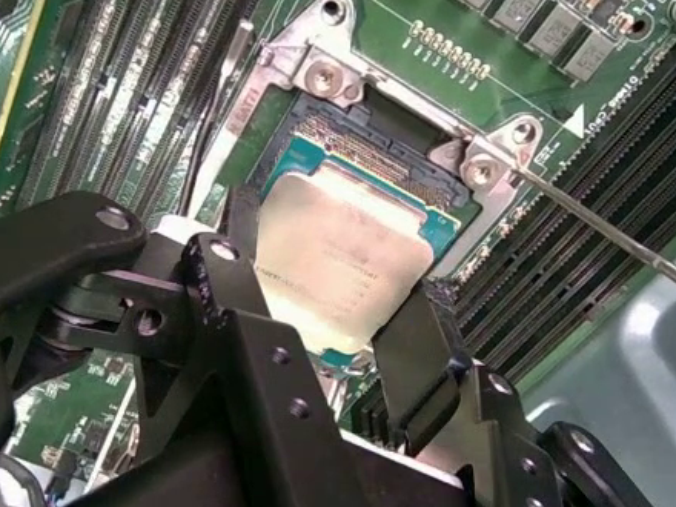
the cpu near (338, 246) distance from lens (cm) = 14
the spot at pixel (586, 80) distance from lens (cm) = 15
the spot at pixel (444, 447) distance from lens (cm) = 11
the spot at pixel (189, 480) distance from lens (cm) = 7
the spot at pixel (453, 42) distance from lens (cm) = 15
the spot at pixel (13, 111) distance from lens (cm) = 12
